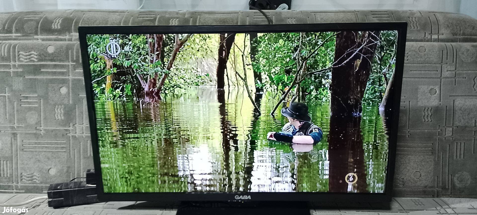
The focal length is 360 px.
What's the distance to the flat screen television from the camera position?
31.6 in, roughly.

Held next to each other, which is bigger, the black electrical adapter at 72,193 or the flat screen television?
The flat screen television is bigger in reality.

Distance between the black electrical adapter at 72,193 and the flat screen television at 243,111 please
I get 19.5 in.

